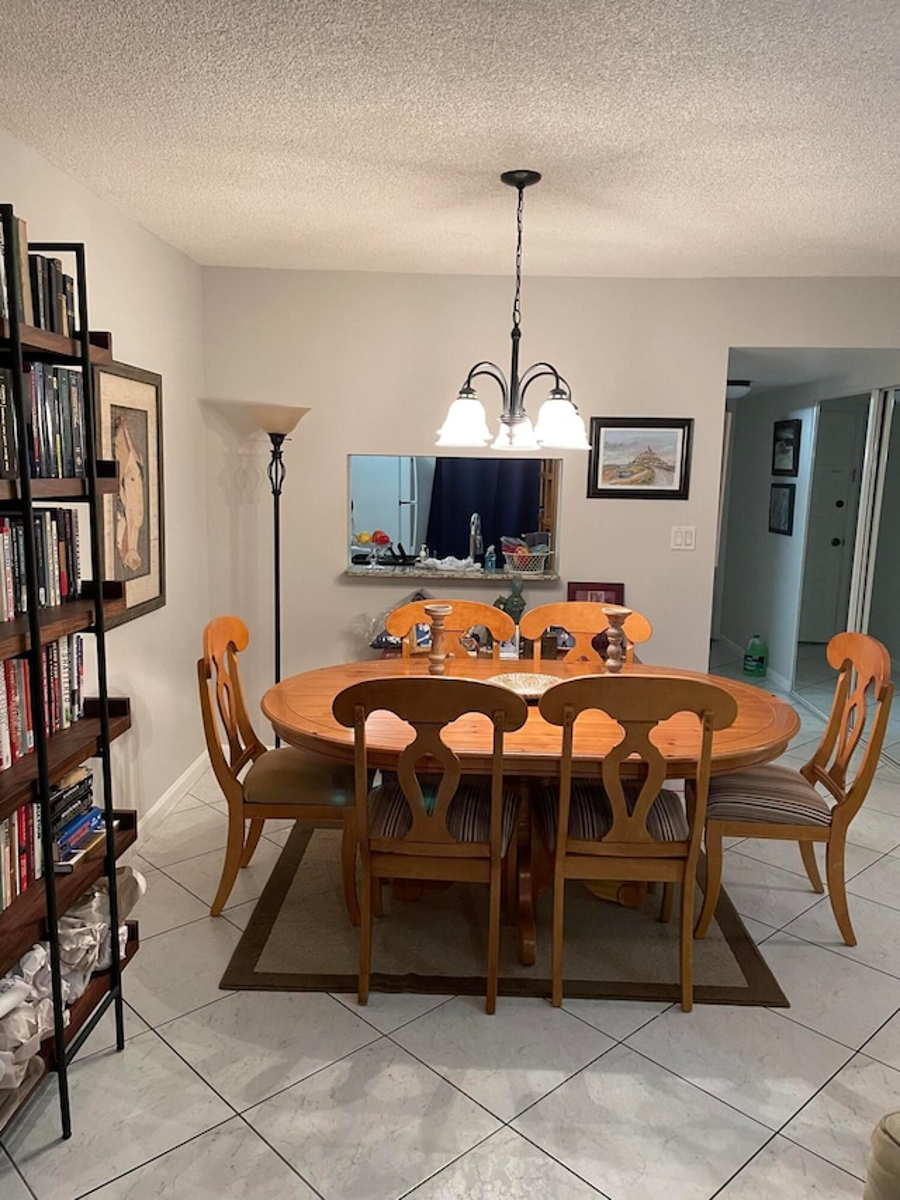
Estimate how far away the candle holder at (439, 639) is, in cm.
311.1
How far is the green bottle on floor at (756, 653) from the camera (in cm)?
607.0
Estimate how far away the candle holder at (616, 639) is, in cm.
313.7
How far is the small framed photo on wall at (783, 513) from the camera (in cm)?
586.3
